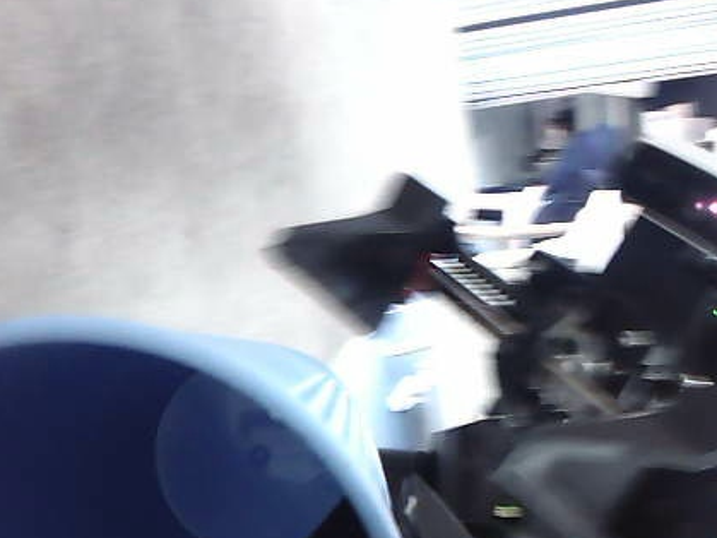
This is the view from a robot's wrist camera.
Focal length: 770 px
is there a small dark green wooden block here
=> No.
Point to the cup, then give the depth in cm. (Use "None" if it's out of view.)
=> (33, 525), 14.2 centimeters
